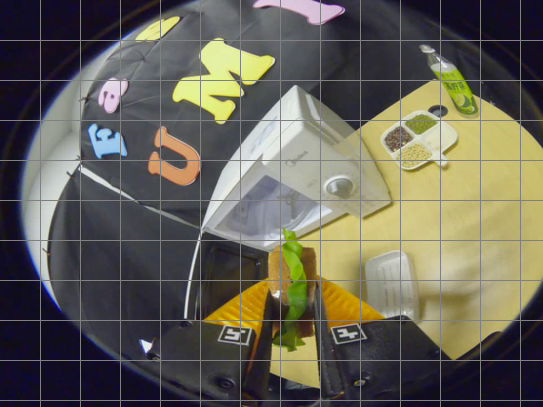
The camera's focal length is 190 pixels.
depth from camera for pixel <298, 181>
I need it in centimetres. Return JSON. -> {"estimate_cm": 26.7}
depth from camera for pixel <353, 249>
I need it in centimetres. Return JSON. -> {"estimate_cm": 33.8}
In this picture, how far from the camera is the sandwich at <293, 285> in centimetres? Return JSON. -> {"estimate_cm": 10.3}
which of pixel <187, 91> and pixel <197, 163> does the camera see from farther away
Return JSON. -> {"estimate": "pixel <197, 163>"}
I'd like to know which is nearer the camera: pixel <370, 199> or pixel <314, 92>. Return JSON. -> {"estimate": "pixel <370, 199>"}
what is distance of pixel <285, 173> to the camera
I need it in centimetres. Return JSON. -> {"estimate_cm": 25.6}
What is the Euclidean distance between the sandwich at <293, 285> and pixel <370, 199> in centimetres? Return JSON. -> {"estimate_cm": 25.7}
